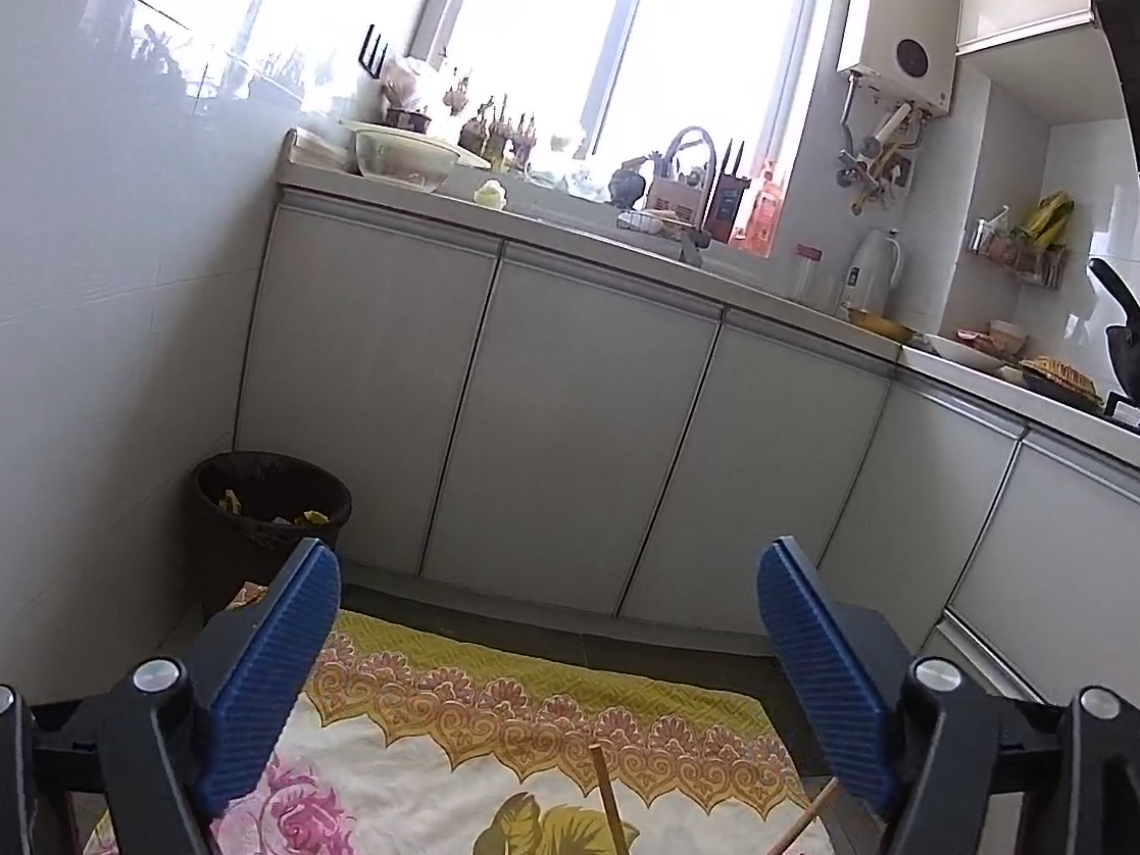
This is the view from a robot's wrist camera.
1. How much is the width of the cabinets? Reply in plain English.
Approximately 15.5 inches.
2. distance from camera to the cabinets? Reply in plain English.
43.6 inches from the camera.
